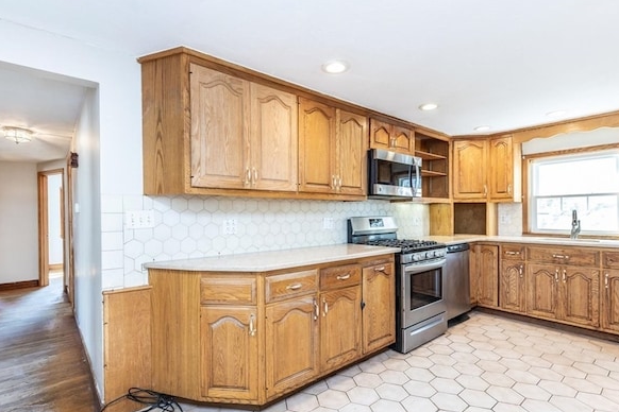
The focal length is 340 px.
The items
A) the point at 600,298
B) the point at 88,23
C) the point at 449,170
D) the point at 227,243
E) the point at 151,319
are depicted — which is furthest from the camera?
the point at 449,170

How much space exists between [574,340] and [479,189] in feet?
5.92

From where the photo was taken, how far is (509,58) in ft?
7.01

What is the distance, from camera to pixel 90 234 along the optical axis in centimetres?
237

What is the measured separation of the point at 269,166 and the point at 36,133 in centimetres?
308

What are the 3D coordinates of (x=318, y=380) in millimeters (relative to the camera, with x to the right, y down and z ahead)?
(62, 1228, 2355)

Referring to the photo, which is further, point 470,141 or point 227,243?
point 470,141

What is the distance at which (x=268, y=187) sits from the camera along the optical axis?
93.4 inches

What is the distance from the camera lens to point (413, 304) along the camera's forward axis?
292 cm

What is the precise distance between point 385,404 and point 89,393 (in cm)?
195

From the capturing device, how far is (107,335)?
6.33ft

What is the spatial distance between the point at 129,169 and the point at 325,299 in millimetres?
1524

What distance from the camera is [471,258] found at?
3.86 m

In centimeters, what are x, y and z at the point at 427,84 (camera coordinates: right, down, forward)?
(88, -92, 255)

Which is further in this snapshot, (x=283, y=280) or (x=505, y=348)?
(x=505, y=348)

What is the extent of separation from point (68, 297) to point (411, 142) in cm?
515

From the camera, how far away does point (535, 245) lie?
3486 mm

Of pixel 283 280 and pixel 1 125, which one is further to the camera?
pixel 1 125

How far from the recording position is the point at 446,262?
10.9ft

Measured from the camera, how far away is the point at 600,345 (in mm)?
2998

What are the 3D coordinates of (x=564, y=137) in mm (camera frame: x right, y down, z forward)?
(2843, -766, 3817)

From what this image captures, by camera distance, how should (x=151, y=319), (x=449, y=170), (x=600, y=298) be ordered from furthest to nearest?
1. (x=449, y=170)
2. (x=600, y=298)
3. (x=151, y=319)

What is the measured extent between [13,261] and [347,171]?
6.08 metres
